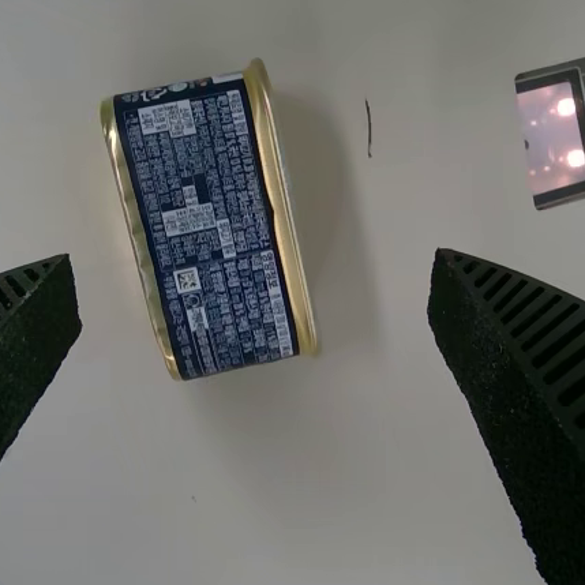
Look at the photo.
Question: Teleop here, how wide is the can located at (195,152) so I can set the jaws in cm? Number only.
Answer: 4.9

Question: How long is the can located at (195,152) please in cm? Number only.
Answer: 9.1

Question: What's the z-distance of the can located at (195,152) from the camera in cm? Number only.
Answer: 15.8

